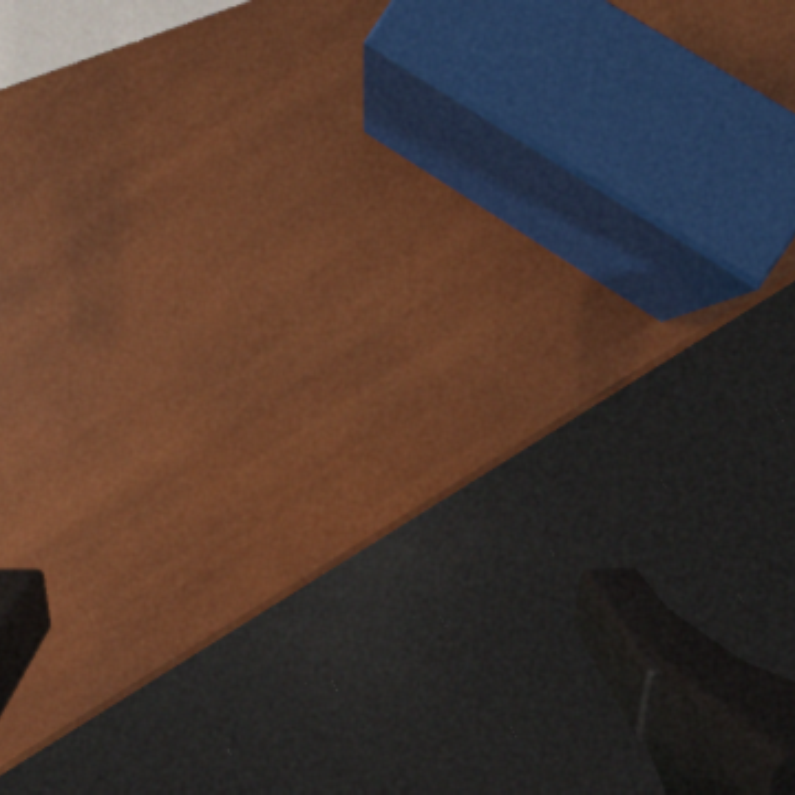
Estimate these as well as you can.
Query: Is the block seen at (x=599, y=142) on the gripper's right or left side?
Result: right
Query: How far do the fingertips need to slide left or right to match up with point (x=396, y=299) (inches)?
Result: right: 0.7 inches
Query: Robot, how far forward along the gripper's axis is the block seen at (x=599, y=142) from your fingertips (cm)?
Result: about 1.6 centimeters
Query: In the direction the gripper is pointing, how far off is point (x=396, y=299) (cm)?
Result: about 4.7 centimeters
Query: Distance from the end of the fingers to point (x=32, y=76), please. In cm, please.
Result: about 12.9 centimeters
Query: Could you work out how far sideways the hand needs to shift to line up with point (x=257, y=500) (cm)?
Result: left: 1.2 centimeters
